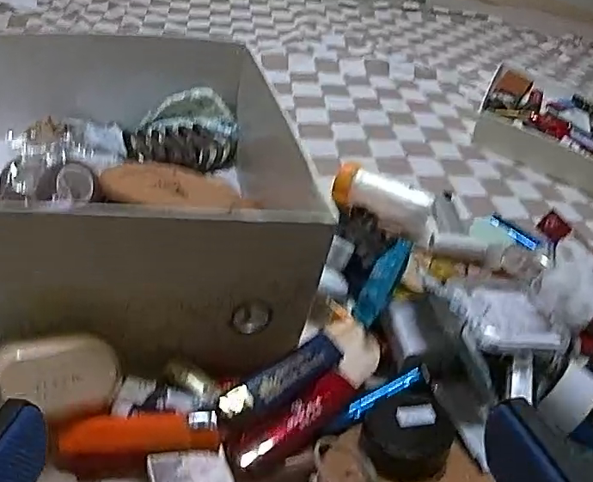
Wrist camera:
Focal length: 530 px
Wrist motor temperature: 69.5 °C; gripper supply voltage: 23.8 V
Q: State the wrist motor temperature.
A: The wrist motor temperature is 69.5 °C.
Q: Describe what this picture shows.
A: A cluttered pile of cosmetics and small personal items lies around an open grey box, with another open box of items farther back on a checkered surface.
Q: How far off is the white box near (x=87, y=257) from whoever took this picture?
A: 23.8 centimetres
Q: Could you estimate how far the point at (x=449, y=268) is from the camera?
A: 38.8 centimetres
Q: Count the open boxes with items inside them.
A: Two
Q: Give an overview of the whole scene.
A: An open grey box holding a few items, including a tan oval object and a dark coiled one, sits on the left. Many tubes, bottles and other small things are heaped in front of it and to its right. Behind them is a grey and white checkered surface, with a second open box of items at the upper right.
